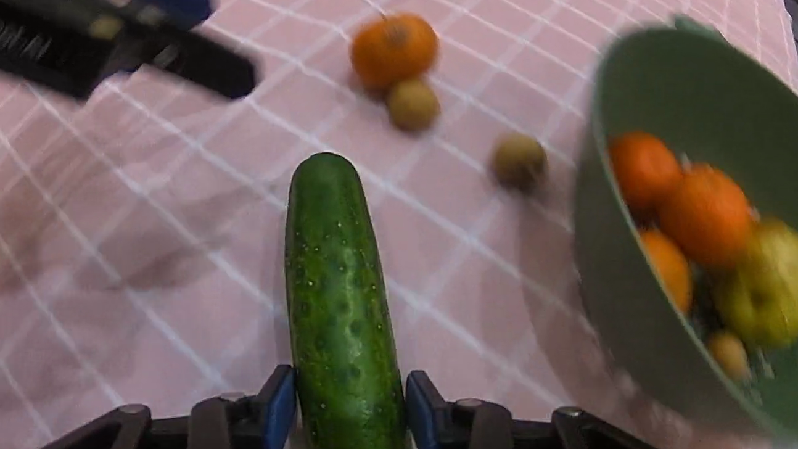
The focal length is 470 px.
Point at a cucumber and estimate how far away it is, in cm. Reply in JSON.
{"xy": [350, 394], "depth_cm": 12.1}
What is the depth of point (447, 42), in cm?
26.2
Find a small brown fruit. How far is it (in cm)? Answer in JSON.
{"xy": [518, 163], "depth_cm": 20.0}
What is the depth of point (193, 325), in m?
0.190
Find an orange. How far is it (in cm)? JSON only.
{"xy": [706, 216], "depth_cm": 14.6}
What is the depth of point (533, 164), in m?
0.199
